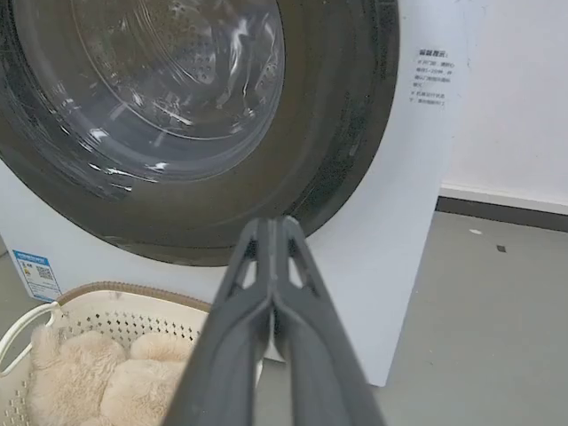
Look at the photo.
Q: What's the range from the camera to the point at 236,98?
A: 467 millimetres
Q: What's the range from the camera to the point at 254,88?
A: 453 millimetres
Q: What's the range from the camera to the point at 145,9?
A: 445 millimetres
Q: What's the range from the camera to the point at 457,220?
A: 992 millimetres
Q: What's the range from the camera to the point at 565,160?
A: 859 millimetres
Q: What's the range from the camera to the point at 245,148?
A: 460 millimetres
